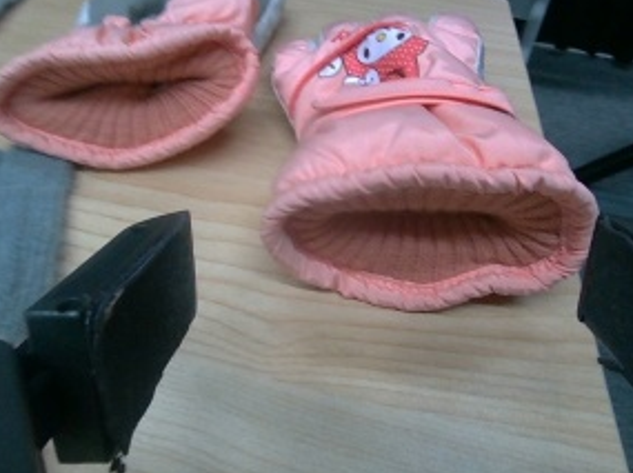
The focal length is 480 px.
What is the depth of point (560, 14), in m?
1.92
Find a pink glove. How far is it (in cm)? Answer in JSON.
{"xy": [396, 141], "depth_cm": 13.2}
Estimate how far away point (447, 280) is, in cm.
15.6
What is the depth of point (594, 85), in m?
1.77
